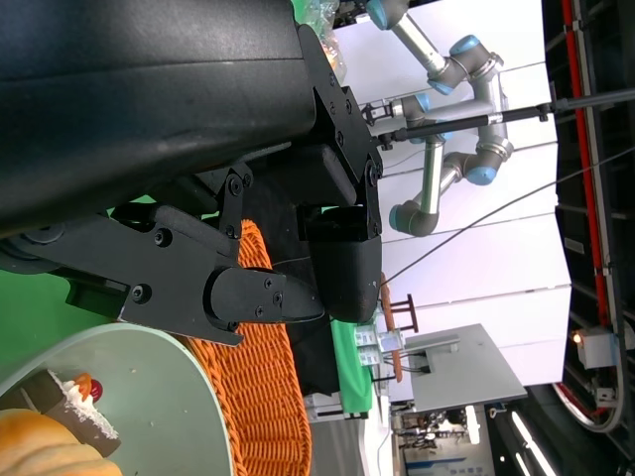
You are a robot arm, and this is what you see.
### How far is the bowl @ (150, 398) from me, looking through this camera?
Maybe 0.254 m.

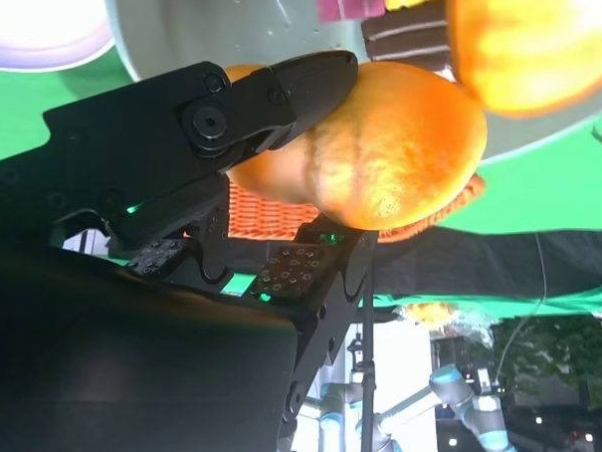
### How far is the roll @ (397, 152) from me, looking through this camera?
Maybe 0.100 m.

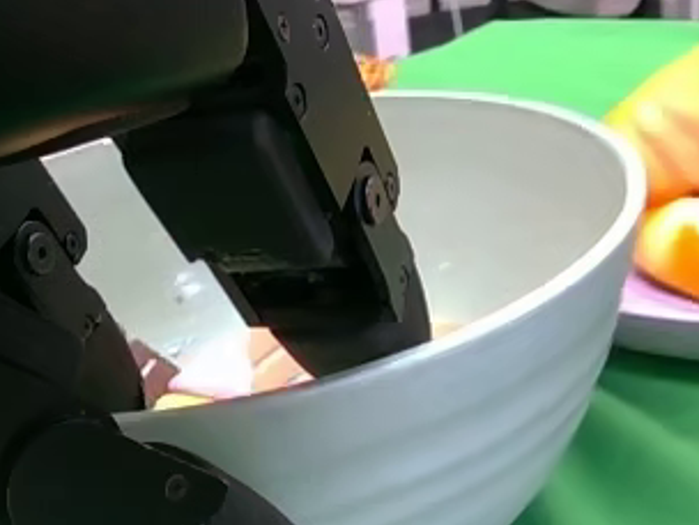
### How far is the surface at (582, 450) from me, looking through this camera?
Maybe 0.266 m.

